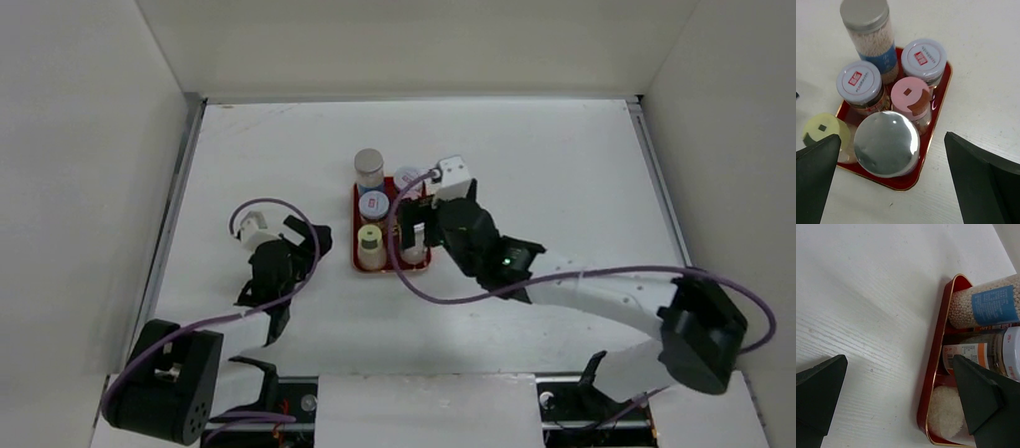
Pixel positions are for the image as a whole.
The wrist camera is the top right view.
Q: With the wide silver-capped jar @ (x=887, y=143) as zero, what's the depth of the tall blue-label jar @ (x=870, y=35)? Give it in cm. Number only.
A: 7.0
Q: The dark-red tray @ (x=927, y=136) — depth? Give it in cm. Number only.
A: 30.3
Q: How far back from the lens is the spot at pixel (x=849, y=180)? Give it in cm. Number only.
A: 29.3
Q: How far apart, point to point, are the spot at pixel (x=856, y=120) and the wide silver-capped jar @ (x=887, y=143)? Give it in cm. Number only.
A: 19.0
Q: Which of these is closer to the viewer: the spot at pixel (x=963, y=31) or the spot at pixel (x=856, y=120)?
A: spot at pixel (x=856, y=120)
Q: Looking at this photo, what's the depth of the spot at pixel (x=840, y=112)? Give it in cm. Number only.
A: 31.7
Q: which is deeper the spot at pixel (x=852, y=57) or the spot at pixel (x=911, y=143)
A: spot at pixel (x=852, y=57)
